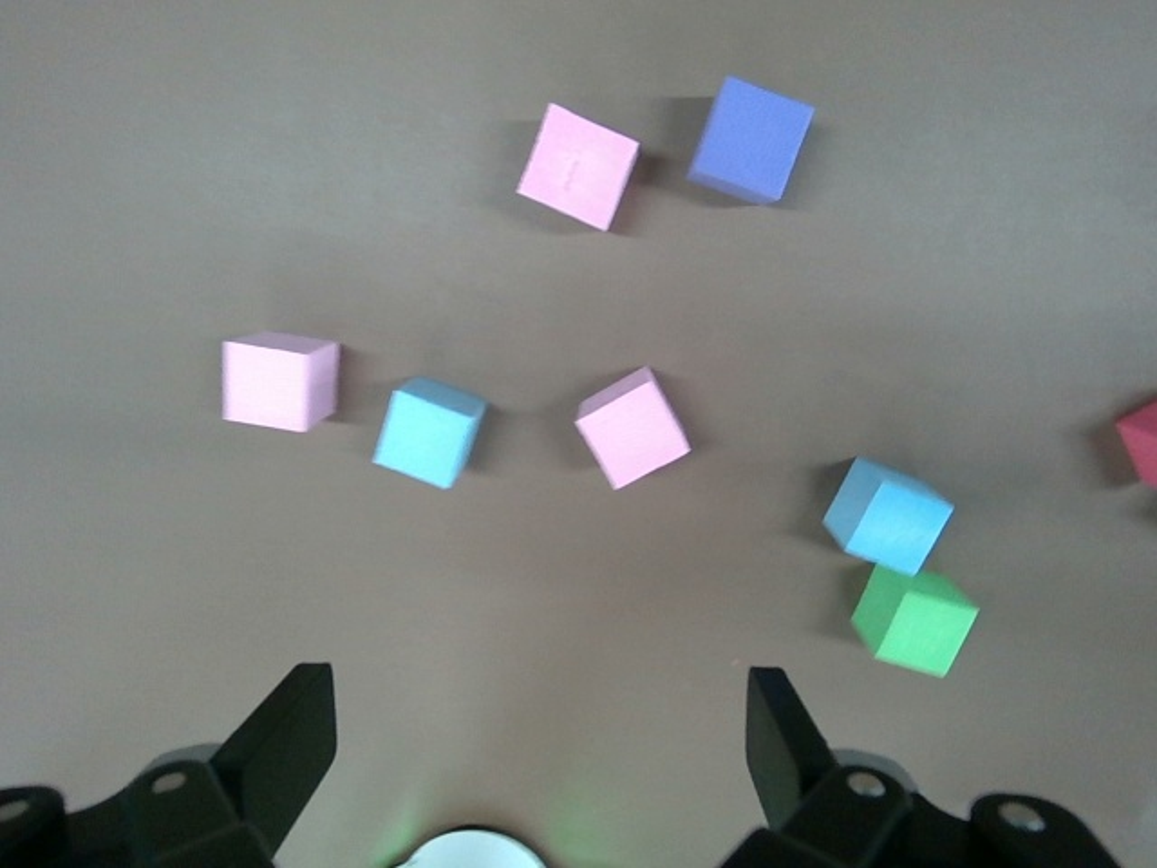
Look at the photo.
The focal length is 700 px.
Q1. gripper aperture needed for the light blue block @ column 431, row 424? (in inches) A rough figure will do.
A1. 3in

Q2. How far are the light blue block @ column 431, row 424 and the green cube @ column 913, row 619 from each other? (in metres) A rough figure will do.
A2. 0.40m

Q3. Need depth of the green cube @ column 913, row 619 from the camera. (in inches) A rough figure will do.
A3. 21in

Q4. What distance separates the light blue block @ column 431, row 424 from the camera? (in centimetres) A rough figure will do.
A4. 52cm

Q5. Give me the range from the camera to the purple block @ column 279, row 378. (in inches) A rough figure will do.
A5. 20in

